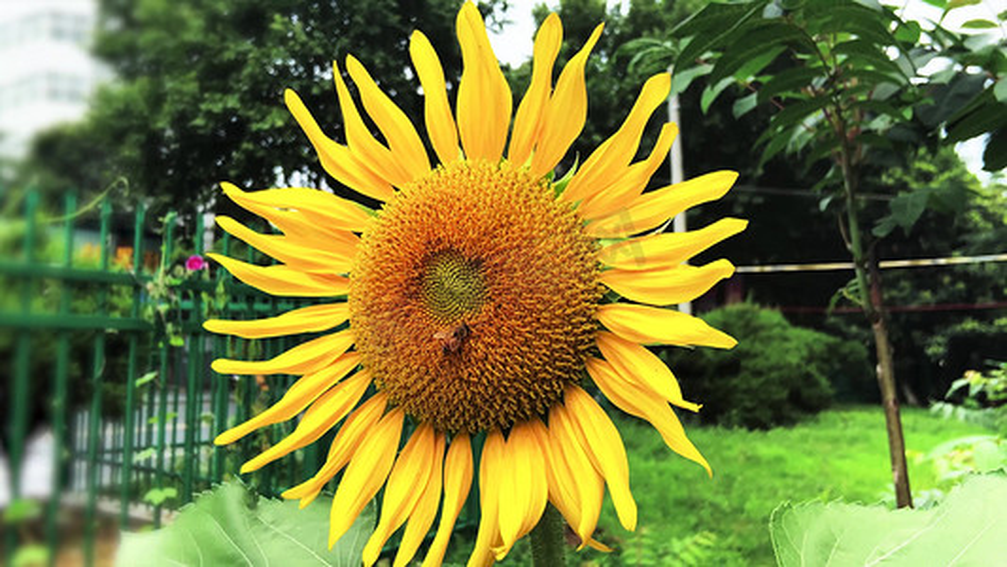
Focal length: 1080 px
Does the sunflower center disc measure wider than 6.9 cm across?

yes

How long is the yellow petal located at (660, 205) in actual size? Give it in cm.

6.2 cm

